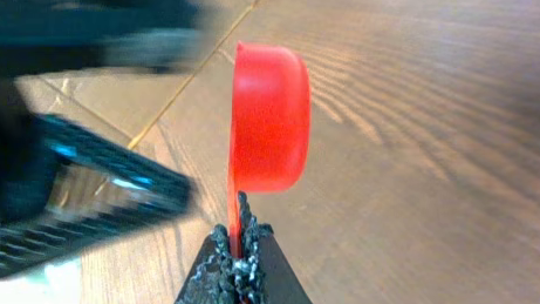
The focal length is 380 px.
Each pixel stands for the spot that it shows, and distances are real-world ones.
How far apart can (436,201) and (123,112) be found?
0.63 m

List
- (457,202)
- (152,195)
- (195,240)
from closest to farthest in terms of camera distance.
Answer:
(152,195) → (457,202) → (195,240)

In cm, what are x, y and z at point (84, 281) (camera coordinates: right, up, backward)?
(-29.9, -20.9, -59.7)

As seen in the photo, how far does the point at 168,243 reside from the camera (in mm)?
495

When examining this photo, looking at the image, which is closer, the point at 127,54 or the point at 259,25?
the point at 127,54

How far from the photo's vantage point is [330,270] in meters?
0.32

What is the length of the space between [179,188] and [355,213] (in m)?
0.22

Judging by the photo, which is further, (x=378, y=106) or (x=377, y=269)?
(x=378, y=106)

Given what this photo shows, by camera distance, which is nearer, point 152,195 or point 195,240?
point 152,195

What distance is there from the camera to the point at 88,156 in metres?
0.15

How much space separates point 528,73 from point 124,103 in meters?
0.66

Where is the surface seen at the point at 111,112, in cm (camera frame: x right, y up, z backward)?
(-32.1, 8.0, -73.7)

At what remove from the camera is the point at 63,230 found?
130mm

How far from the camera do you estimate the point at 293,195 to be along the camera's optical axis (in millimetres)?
394

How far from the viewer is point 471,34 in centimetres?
35.9

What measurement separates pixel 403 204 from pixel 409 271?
0.172ft

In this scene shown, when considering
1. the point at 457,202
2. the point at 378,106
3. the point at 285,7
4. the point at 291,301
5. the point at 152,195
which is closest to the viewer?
the point at 291,301

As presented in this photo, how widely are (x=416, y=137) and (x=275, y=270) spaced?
29.1 centimetres

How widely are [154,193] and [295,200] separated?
257 mm

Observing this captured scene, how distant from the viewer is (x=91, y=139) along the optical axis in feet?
0.50

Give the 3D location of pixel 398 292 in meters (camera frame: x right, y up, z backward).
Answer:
(0.087, -0.095, -0.276)

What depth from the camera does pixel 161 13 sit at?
2.91 inches

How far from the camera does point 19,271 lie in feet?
0.40
